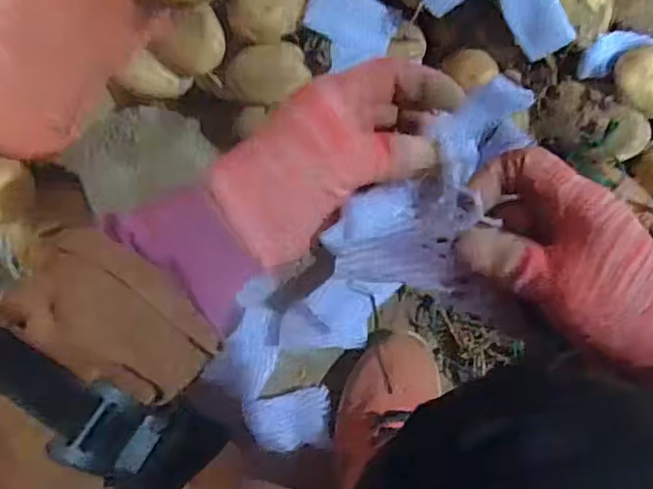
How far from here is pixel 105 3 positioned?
1.830 ft

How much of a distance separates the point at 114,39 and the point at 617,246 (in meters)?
0.473

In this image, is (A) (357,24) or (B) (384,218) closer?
(B) (384,218)

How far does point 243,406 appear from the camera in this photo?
63.0 centimetres

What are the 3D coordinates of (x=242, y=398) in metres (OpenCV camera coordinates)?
(-0.079, 0.151, 0.631)

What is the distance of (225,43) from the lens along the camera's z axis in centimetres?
61.0

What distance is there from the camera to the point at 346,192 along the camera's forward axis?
32.3 centimetres

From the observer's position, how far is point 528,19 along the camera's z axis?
0.582 metres

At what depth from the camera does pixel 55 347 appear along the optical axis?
10.86 inches

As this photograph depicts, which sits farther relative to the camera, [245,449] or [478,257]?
[245,449]

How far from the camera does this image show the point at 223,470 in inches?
24.58

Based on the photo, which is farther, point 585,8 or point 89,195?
point 89,195

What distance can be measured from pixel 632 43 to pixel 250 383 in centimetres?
50.3

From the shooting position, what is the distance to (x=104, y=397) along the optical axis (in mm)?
290

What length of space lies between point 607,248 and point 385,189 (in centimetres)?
11.7

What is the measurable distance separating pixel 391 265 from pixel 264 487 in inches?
15.15

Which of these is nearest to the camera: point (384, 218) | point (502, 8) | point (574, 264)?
point (574, 264)

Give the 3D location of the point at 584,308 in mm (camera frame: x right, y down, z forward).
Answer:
(116, 29, 270)

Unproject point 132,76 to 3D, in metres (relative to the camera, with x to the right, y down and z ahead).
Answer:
(-0.173, -0.152, 0.602)

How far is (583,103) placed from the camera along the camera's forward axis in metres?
0.605

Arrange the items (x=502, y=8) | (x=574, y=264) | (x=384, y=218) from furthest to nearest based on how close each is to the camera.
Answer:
(x=502, y=8)
(x=384, y=218)
(x=574, y=264)

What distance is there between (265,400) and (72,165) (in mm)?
309

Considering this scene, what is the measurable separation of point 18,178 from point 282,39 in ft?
0.855
